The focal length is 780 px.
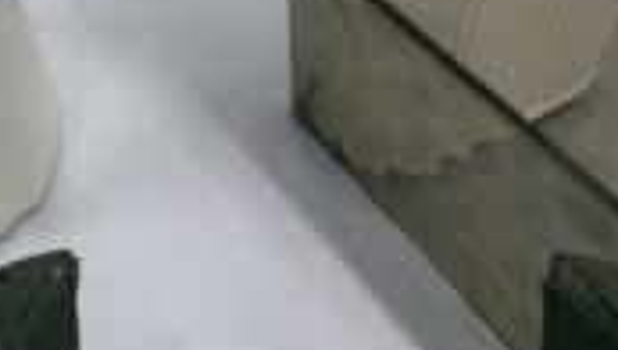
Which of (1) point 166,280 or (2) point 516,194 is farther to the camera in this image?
(1) point 166,280

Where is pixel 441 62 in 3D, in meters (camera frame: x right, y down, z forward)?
(0.029, -0.024, 0.178)

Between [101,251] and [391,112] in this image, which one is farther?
[101,251]

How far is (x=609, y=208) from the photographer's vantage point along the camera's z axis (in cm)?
15.3

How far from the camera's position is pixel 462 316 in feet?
0.732

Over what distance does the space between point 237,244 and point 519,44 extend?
9.9 centimetres

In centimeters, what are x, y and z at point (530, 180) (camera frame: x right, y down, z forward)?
(4.6, 0.2, 17.0)

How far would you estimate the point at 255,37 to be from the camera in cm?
29.1

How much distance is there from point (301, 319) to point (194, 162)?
0.221 ft

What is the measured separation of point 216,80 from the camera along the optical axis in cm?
27.8

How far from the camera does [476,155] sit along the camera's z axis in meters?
0.183

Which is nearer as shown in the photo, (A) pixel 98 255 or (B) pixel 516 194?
(B) pixel 516 194

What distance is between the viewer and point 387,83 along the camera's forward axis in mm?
202

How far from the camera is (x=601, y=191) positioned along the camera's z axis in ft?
0.511

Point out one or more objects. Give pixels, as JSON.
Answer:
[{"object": "tray", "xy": [591, 169]}]

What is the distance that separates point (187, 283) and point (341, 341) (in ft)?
0.160

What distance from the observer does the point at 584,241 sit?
0.537 feet

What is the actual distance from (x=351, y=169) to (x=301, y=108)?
0.090 ft
